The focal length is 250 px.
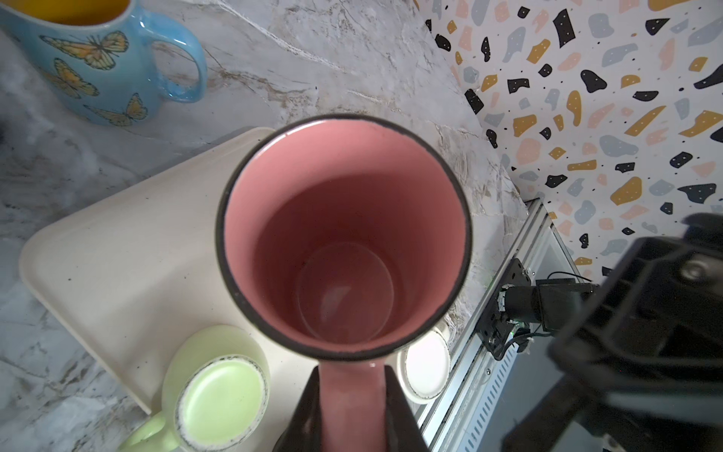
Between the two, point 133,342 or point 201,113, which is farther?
point 201,113

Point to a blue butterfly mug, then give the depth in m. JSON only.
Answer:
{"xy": [93, 67], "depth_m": 0.189}

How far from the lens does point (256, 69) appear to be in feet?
1.124

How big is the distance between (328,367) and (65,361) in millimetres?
281

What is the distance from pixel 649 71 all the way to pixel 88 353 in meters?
0.863

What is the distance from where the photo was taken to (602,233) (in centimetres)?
62.0

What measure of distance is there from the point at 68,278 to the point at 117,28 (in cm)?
19.5

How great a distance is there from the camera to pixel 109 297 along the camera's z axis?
0.761 feet

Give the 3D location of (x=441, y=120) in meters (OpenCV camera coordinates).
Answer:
(0.173, -0.224, 0.519)

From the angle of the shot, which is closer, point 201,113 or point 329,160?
point 329,160

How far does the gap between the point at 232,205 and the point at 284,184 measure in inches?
1.13

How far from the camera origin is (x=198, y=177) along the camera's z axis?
284 mm

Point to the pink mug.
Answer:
[343,234]

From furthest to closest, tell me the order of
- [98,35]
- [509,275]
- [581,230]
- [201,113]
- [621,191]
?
[581,230] → [621,191] → [509,275] → [201,113] → [98,35]

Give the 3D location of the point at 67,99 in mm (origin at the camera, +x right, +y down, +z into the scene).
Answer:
(-249, -112, 219)

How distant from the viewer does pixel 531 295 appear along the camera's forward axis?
1.474ft

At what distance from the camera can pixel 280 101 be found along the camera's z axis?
0.352 meters

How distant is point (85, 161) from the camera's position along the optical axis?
243 mm

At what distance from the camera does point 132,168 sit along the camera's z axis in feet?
0.851
